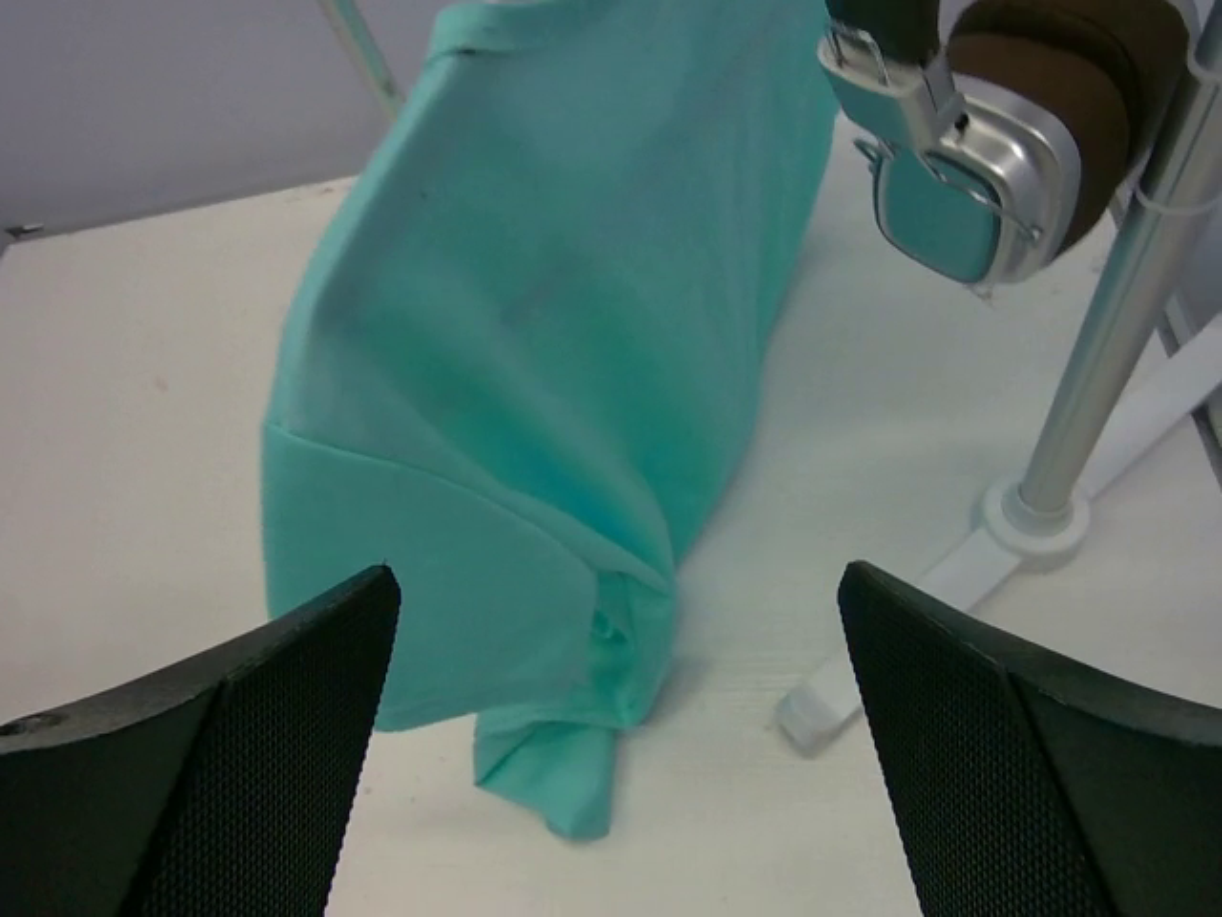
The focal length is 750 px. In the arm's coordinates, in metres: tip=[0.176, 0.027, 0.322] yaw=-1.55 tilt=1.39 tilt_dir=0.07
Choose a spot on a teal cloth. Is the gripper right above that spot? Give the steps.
Teal cloth: at (510, 411)
Spot straight below the gripper: (765, 768)
Gap right in the picture ≈ -0.068 m
Gap up in the picture ≈ 0.101 m
Picture right, in the arm's axes = (cos(yaw), sin(yaw)) = (cos(-1.55), sin(-1.55)) = (0.021, -1.000)
Picture up, in the arm's axes = (-sin(yaw), cos(yaw)) = (1.000, 0.021)
Move = gap right × picture right + gap up × picture up = -0.068 × (0.021, -1.000) + 0.101 × (1.000, 0.021) = (0.100, 0.070) m
Goal = tip + move = (0.176, 0.027) + (0.100, 0.070) = (0.276, 0.097) m
Distance to move = √(0.100² + 0.070²) = 0.122 m
Lined up (within 0.02 m)? 0.122 ≥ 0.02, so no
